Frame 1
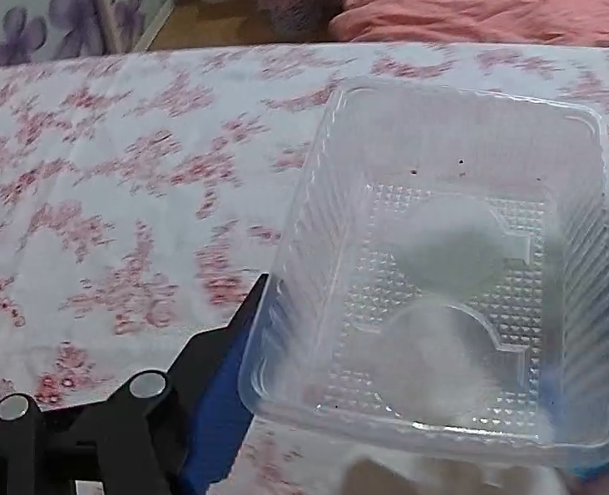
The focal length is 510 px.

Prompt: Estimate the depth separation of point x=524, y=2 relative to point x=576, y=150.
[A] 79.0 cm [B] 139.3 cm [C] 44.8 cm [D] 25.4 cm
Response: [A] 79.0 cm

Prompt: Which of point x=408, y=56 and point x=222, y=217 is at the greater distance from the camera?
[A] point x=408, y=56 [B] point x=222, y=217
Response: [A] point x=408, y=56

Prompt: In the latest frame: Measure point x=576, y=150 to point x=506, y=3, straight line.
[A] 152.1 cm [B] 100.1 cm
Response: [B] 100.1 cm

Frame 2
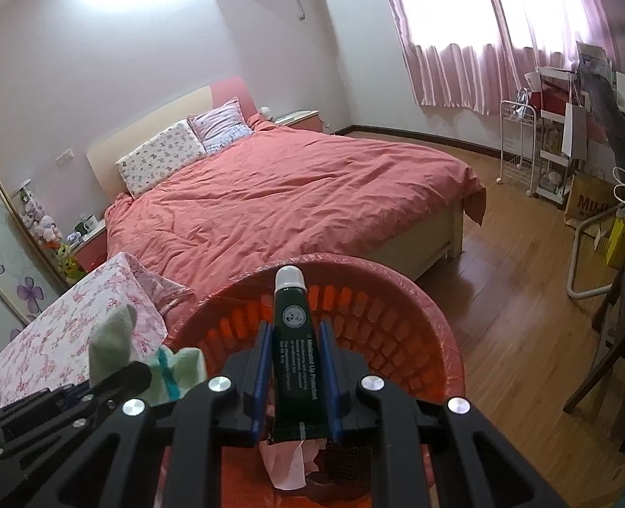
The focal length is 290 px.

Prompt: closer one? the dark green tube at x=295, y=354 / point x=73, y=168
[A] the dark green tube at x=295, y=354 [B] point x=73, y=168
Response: [A] the dark green tube at x=295, y=354

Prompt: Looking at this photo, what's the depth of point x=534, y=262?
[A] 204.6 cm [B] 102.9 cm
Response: [B] 102.9 cm

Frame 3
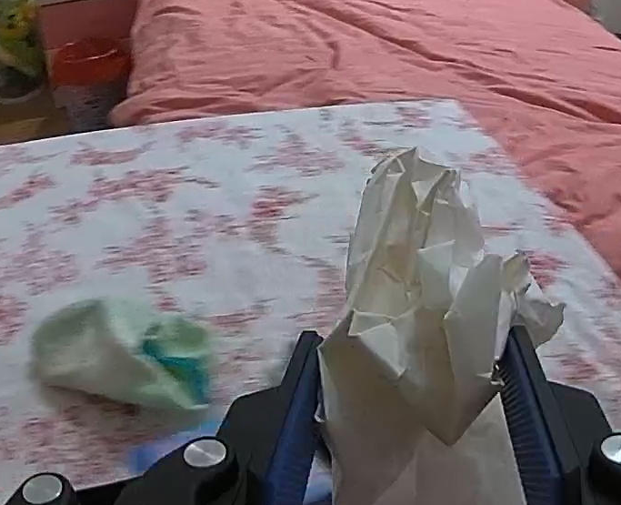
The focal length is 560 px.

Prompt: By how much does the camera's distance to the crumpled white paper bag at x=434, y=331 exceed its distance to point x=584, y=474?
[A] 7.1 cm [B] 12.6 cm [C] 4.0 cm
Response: [C] 4.0 cm

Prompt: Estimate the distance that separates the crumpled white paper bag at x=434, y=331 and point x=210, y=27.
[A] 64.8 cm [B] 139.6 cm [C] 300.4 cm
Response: [B] 139.6 cm

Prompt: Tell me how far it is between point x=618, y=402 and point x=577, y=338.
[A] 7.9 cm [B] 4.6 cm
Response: [B] 4.6 cm

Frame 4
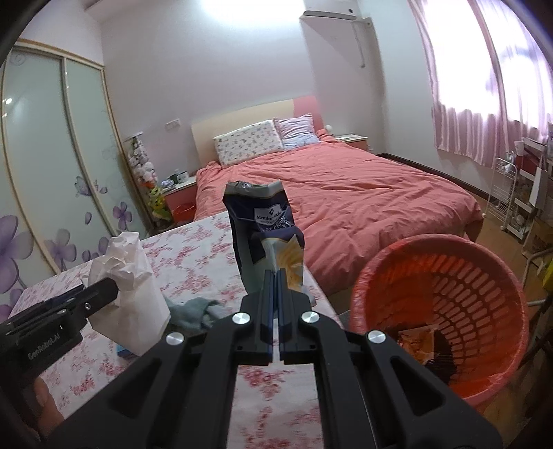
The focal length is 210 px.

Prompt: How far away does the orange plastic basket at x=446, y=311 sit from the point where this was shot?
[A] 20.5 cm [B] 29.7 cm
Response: [B] 29.7 cm

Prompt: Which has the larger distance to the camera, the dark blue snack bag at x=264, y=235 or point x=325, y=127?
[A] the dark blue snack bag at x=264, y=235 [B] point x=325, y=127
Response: [B] point x=325, y=127

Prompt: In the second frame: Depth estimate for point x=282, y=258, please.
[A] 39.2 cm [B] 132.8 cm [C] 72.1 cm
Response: [C] 72.1 cm

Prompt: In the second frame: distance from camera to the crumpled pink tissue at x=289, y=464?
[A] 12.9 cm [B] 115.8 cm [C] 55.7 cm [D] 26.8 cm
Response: [D] 26.8 cm

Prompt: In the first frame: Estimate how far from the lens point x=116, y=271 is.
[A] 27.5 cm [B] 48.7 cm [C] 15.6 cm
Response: [A] 27.5 cm

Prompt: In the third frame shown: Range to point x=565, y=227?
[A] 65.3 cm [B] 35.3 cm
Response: [B] 35.3 cm

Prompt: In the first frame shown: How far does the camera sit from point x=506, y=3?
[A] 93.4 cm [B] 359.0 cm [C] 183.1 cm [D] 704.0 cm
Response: [A] 93.4 cm

